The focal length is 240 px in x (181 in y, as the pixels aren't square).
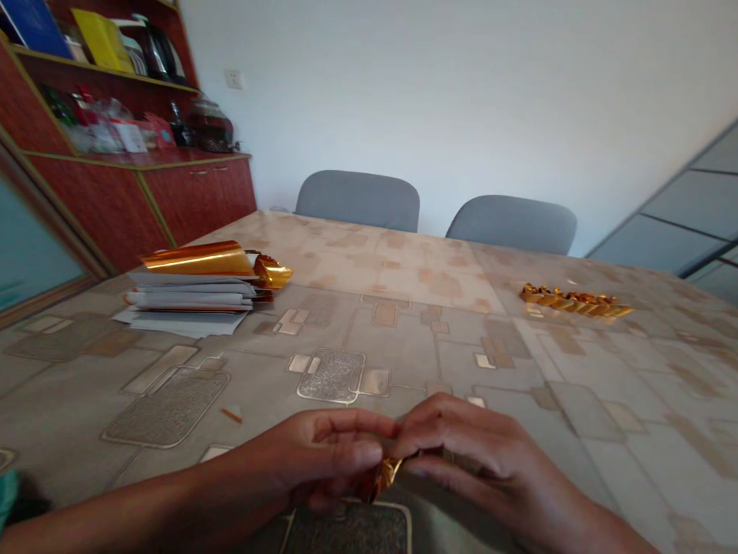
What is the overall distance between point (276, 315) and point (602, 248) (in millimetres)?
2019

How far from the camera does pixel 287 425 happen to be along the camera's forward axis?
0.621 ft

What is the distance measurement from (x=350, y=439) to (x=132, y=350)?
27.1 centimetres

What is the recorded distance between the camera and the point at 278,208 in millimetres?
1696

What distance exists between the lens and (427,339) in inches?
13.87

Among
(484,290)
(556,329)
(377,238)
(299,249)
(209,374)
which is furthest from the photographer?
(377,238)

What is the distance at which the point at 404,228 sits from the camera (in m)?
0.794

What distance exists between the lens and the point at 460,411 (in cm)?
17.2

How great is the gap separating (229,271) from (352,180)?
1.827 feet

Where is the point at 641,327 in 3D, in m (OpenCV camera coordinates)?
(0.533, 0.130, 0.453)

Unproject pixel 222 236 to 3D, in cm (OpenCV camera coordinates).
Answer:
(-33.3, -12.4, 56.3)

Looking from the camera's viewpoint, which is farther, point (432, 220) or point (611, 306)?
point (432, 220)

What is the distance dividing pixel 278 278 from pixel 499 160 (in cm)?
163.0

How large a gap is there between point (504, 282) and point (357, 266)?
1.090ft

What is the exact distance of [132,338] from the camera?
299 millimetres

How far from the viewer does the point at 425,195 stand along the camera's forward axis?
57.16 inches

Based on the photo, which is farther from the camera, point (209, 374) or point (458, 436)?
point (209, 374)

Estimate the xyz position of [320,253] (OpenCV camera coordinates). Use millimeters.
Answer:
(-107, -70, 542)

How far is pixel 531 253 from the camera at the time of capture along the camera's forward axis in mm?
725

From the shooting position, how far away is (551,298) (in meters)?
0.463

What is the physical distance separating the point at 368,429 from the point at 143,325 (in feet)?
1.031

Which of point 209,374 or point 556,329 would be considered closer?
point 209,374

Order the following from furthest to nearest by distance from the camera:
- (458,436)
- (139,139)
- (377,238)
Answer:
(139,139) > (377,238) > (458,436)
